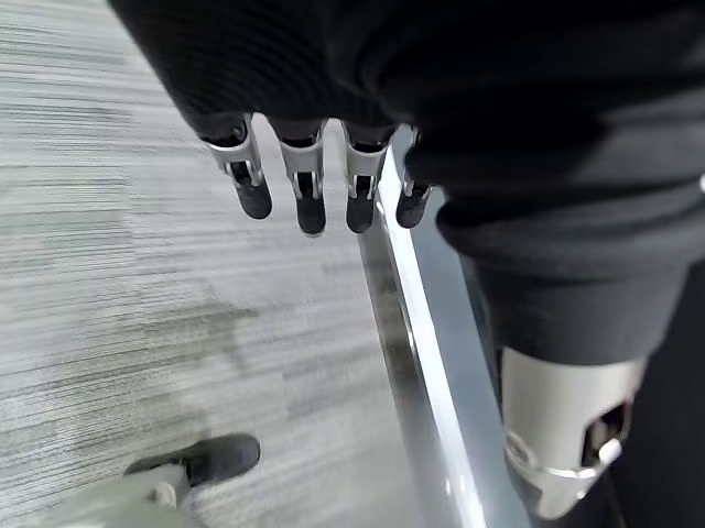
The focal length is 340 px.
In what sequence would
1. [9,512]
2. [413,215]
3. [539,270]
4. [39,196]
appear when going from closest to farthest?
[539,270] < [413,215] < [9,512] < [39,196]

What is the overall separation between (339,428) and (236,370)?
0.608ft

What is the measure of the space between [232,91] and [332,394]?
528mm

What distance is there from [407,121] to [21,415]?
1.916 feet

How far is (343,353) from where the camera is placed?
571mm

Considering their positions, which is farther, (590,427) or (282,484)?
(282,484)

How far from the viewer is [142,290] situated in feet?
1.605

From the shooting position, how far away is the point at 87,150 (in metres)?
0.508

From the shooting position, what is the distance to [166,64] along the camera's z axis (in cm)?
6.8

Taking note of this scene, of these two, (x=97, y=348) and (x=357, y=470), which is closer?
(x=97, y=348)

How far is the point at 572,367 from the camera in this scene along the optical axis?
0.064m

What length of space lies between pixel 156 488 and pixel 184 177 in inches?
17.18

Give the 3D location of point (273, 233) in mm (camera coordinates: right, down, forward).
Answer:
(-142, -83, 567)

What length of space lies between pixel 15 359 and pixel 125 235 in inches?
7.84

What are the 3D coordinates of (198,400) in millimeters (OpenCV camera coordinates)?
(-227, 166, 488)

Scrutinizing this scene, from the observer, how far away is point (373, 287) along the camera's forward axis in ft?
2.013

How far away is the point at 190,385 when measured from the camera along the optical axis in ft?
1.598

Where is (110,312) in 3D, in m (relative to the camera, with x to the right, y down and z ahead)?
(-0.339, 0.040, 0.471)

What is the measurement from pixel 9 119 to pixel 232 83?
0.655m

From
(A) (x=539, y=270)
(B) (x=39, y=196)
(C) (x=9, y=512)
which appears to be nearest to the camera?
(A) (x=539, y=270)

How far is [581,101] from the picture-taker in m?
0.043

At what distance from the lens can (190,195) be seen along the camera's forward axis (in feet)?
1.768

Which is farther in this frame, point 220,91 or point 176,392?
point 176,392
